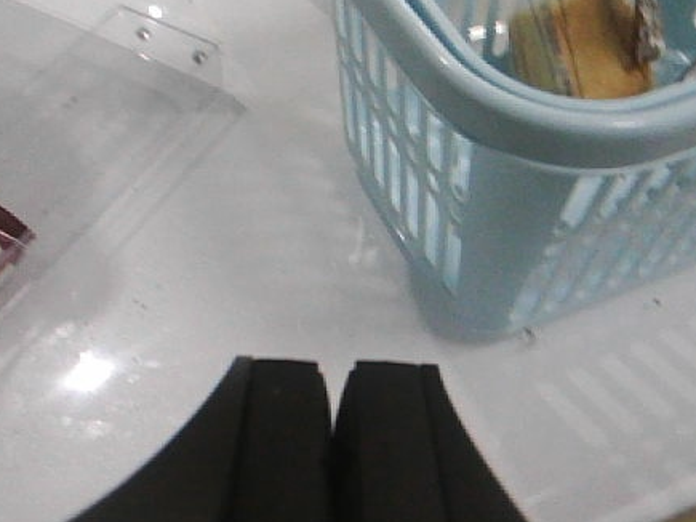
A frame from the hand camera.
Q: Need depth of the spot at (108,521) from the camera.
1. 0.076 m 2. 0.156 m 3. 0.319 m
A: 1. 0.076 m
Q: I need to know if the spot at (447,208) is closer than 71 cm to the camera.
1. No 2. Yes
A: 2. Yes
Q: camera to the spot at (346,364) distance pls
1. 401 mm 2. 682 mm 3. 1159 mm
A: 1. 401 mm
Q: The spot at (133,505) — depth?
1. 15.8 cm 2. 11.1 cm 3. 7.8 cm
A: 3. 7.8 cm
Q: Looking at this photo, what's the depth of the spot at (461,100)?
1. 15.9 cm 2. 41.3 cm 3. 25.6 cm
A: 3. 25.6 cm
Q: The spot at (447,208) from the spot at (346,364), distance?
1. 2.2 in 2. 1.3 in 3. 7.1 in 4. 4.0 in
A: 4. 4.0 in
